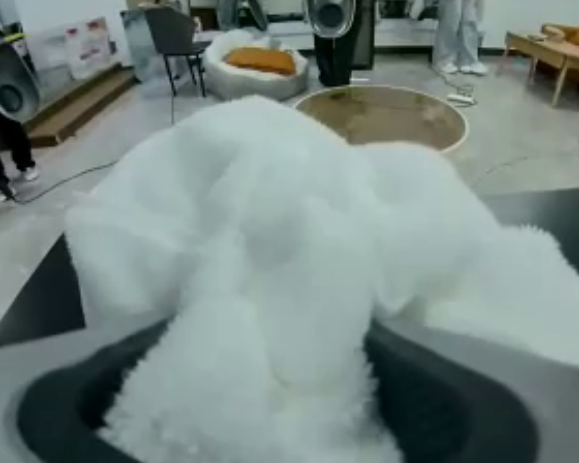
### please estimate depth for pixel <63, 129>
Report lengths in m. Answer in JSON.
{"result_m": 1.978}

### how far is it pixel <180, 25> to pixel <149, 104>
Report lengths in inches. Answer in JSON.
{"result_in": 30.8}

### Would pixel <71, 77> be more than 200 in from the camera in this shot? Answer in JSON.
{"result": false}

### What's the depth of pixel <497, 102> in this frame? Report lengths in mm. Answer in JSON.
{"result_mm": 2062}

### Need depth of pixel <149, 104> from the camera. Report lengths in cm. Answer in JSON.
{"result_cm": 242.1}

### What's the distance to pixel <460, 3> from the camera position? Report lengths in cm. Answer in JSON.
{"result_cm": 204.9}

